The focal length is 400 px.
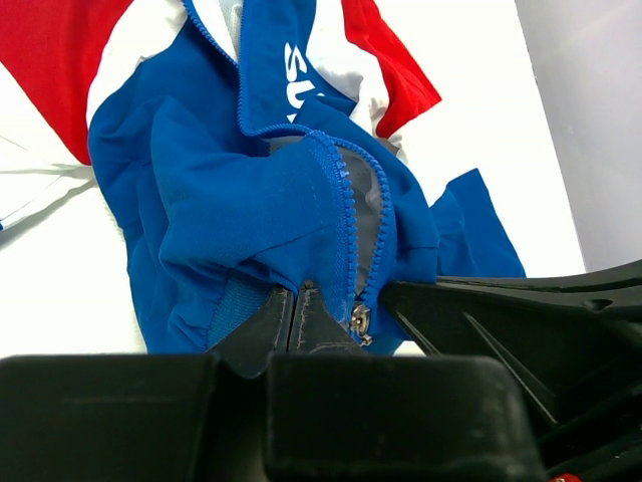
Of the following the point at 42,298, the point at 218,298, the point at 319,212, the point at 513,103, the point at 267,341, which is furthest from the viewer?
the point at 513,103

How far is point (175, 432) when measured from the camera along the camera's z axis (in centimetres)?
3.3

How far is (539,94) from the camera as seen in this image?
55.3cm

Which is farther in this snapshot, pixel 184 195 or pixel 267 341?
pixel 184 195

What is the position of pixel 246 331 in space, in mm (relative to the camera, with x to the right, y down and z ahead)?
(-16, 21, 93)

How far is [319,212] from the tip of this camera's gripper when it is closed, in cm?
3.0

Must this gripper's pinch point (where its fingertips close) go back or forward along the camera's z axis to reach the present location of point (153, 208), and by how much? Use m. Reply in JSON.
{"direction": "forward", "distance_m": 0.103}

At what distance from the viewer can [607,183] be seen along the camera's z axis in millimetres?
540

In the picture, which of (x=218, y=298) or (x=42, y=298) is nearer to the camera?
(x=218, y=298)

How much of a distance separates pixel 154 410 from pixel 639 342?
14.5 cm

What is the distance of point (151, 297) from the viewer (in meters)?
0.251

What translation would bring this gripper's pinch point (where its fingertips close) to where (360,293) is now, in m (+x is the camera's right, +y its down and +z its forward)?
(0.025, 0.004, 0.019)

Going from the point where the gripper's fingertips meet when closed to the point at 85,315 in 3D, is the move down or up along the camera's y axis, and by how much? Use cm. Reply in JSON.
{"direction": "down", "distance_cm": 3.1}

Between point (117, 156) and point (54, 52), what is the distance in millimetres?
89

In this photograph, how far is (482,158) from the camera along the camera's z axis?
0.470 metres

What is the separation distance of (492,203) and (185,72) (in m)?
0.347

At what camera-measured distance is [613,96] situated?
52.7cm

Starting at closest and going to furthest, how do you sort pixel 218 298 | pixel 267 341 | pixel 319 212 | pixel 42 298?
pixel 267 341, pixel 319 212, pixel 218 298, pixel 42 298

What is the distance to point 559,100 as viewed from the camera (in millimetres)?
583

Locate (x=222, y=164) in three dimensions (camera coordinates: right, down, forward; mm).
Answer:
(-41, -37, 179)

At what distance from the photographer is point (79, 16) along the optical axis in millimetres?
284

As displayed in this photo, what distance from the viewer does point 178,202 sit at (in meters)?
0.171

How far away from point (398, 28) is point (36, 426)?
1.675ft

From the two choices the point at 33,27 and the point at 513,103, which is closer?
the point at 33,27

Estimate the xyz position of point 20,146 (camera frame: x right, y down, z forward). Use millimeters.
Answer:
(-196, -66, 261)

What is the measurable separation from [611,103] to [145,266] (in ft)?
2.024

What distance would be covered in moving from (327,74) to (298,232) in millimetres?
267
